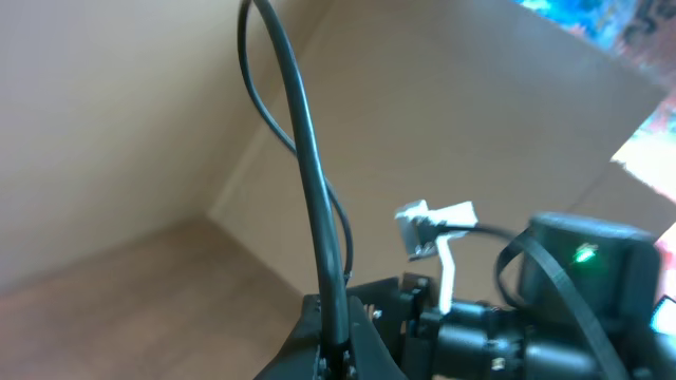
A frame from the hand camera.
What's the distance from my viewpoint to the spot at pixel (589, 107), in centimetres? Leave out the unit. 60.4
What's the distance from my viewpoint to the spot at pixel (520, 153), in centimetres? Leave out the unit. 65.2
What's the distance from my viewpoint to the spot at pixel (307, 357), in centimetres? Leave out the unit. 6.1
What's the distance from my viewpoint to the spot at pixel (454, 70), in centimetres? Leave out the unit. 66.0
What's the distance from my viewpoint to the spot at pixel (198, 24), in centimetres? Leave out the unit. 47.6
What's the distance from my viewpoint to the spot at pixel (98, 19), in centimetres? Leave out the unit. 36.1
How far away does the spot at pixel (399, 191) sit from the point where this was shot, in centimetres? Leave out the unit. 73.6
